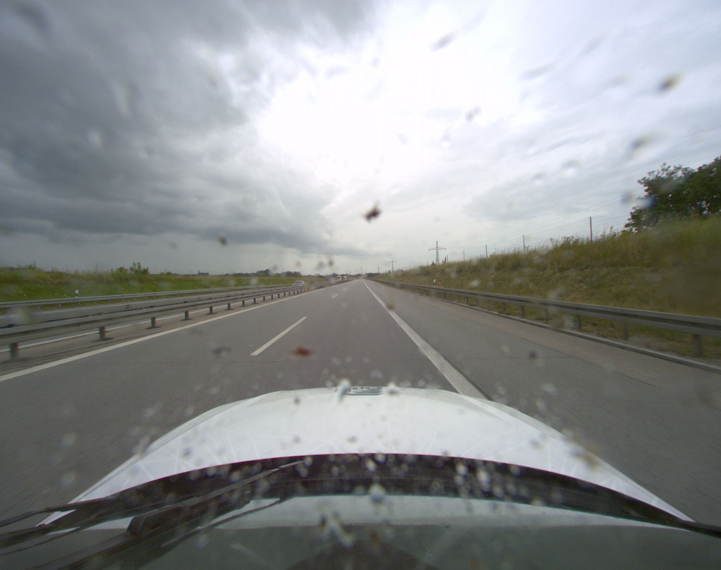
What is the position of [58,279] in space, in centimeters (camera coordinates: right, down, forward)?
(-2482, -45, 2341)

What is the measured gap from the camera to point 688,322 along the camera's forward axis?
17.3ft

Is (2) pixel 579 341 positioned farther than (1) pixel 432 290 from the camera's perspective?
No

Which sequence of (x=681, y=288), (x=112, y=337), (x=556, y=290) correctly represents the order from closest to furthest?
1. (x=681, y=288)
2. (x=112, y=337)
3. (x=556, y=290)

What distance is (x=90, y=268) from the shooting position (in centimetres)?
2674

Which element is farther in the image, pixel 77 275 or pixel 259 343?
pixel 77 275

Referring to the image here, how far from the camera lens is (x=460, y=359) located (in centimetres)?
538

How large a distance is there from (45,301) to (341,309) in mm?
20476

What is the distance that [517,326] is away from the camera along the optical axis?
899cm

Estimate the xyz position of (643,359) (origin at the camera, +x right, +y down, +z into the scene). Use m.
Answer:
(5.04, 1.30, 5.34)

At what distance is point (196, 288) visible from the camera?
4035cm

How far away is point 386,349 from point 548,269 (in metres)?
11.4

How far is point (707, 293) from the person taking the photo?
675cm

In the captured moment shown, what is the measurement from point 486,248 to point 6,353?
26.2 metres

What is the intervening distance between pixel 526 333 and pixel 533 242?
11411mm

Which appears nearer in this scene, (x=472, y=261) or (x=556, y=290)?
(x=556, y=290)

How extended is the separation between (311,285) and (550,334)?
3943cm

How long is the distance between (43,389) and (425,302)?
630 inches

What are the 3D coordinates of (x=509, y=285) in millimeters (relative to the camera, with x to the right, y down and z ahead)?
(7626, 6, 15087)

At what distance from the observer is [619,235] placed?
39.0 ft

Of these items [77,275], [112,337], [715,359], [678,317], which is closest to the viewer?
[715,359]

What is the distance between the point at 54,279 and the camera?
75.8 ft

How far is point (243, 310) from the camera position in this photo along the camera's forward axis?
584 inches
